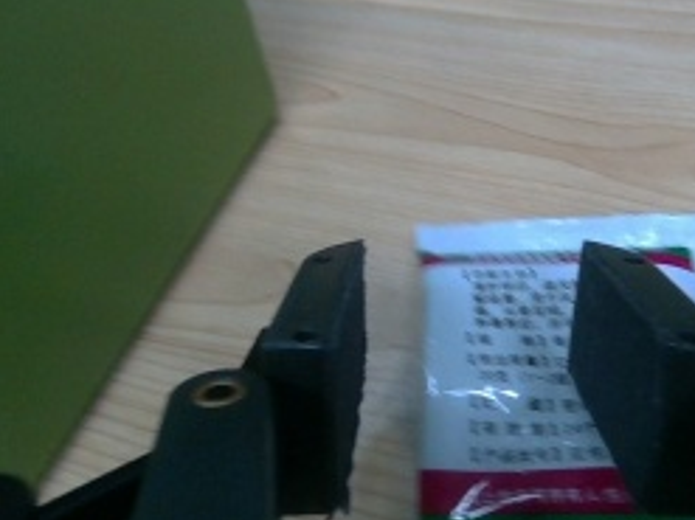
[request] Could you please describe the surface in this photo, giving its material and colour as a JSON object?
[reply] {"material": "wood or wood-effect", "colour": "light tan"}
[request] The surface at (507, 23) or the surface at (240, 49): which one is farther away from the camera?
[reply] The surface at (507, 23)
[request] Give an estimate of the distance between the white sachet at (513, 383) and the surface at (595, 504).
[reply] 0.024 m
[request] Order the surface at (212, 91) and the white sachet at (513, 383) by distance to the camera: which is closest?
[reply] The white sachet at (513, 383)
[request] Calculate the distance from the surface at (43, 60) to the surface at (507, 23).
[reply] 0.140 m
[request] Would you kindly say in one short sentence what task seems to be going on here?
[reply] A gripper with its jaws open seems to be reaching for a printed packet.
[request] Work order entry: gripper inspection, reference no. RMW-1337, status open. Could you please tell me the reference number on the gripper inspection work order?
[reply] RMW-1337
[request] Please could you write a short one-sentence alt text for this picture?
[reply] Two black gripper fingers are open near a white and red packet, with a green object at the left.
